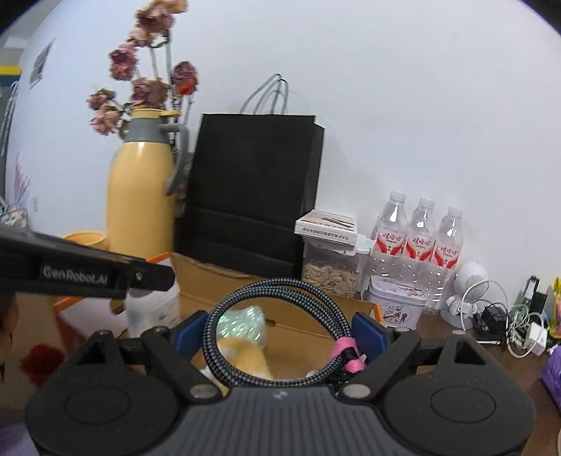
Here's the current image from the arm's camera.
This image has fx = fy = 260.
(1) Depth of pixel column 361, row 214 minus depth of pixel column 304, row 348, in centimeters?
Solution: ~19.4 cm
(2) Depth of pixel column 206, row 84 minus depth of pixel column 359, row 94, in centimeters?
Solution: ~9.2 cm
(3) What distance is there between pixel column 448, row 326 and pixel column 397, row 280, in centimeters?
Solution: ~15.4 cm
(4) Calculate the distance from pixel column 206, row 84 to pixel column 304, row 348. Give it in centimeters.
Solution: ~65.2 cm
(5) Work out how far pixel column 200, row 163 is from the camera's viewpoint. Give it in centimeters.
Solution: ~50.0 cm
